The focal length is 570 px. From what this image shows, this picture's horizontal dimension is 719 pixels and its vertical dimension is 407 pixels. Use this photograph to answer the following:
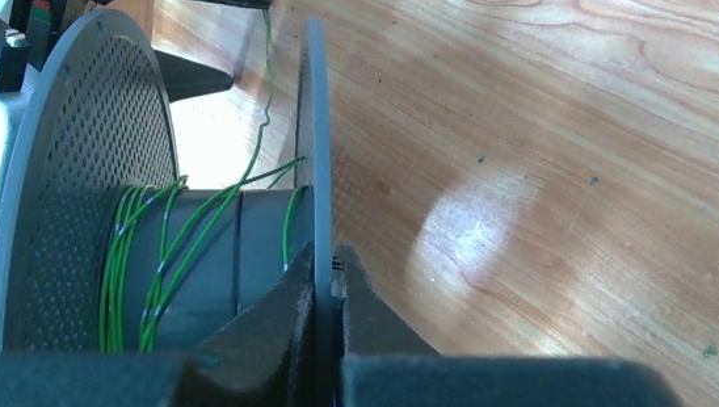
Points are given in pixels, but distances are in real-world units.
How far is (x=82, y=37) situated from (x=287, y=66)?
0.530 ft

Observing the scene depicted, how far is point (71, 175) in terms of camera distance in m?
0.141

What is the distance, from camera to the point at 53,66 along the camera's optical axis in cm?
13.5

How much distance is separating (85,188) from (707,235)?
190 millimetres

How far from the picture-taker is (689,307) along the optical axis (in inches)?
7.47

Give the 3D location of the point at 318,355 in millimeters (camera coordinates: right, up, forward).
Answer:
(-7, -24, 90)

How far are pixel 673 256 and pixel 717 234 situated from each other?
1.5 centimetres

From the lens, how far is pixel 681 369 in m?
0.193

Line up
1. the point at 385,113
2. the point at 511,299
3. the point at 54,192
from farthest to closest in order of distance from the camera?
the point at 385,113 → the point at 511,299 → the point at 54,192

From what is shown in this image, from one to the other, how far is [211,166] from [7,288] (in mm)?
242

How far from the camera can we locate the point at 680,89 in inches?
7.26

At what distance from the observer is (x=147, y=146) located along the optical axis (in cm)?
18.6

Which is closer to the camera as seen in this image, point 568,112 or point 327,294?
point 327,294

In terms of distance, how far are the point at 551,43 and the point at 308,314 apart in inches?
6.25

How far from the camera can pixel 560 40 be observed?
0.680 ft

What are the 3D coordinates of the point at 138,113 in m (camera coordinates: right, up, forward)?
(-0.071, 0.029, 0.179)

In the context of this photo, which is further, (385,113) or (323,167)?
(385,113)

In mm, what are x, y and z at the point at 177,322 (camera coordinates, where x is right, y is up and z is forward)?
(-53, -34, 164)

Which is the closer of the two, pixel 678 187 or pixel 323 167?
pixel 323 167

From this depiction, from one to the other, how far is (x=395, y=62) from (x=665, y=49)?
111 mm

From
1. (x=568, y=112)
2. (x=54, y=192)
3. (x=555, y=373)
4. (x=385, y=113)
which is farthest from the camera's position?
(x=385, y=113)

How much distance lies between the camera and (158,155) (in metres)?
0.196

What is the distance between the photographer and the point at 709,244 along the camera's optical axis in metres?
0.184
